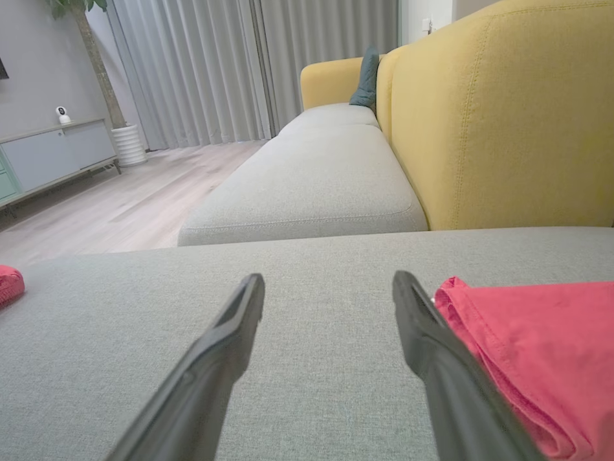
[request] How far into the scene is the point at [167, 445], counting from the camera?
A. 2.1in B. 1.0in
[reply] A
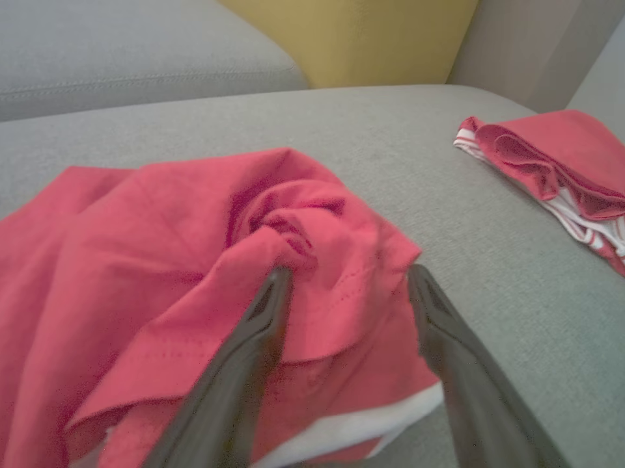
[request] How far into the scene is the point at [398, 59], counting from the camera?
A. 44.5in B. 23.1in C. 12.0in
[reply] B
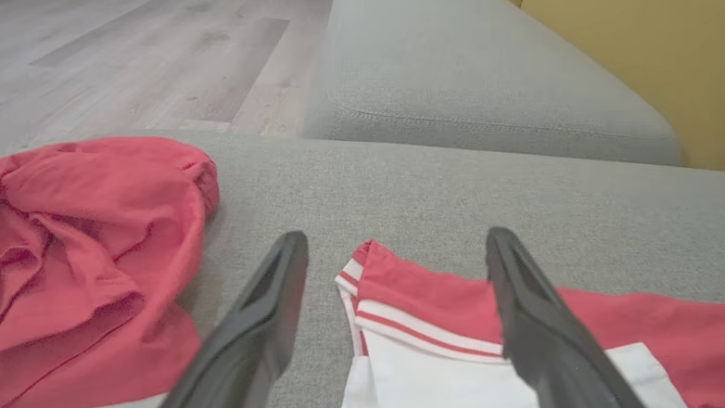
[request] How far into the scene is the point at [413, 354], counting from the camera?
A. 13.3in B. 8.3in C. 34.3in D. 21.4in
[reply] B
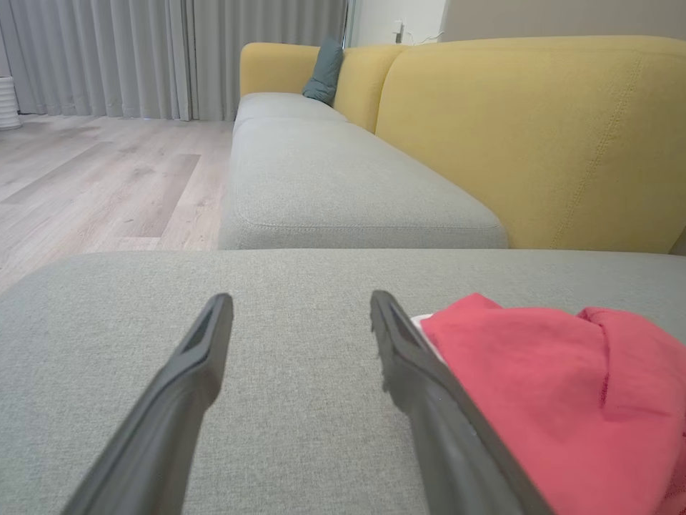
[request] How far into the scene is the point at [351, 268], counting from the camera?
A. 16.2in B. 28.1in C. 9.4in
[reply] A
